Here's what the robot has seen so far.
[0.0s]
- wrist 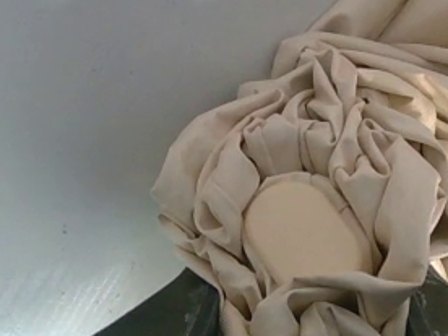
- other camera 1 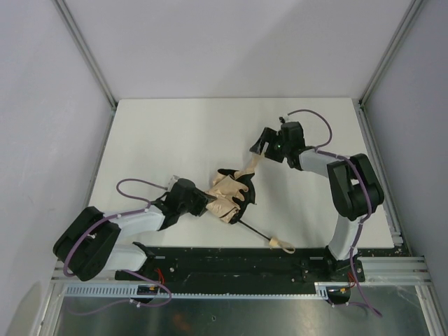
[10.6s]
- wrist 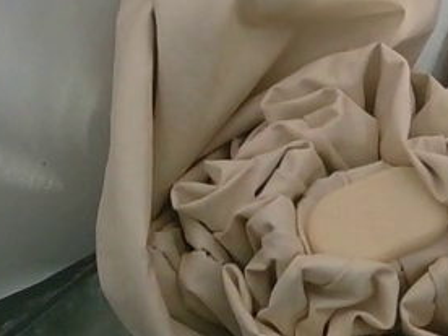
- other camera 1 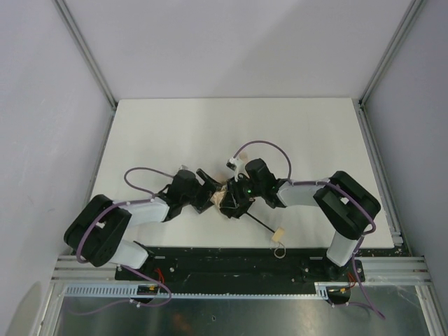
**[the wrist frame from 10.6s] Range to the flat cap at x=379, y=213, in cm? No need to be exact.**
10

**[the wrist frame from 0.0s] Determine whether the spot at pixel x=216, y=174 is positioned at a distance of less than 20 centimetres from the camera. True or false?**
true

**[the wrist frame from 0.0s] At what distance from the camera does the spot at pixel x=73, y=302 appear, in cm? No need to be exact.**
14

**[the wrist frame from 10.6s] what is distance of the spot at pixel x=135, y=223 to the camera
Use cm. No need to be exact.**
11

